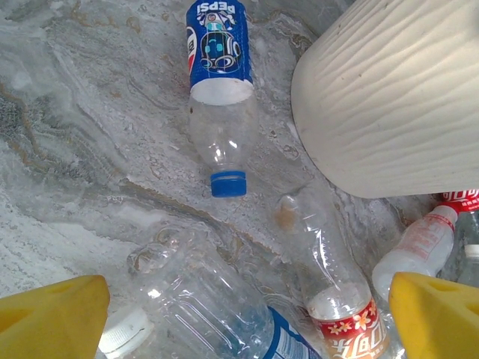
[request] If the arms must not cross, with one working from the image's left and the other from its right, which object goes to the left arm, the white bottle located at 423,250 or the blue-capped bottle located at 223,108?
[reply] The blue-capped bottle.
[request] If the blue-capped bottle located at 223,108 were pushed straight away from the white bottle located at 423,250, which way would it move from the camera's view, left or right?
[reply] Left.
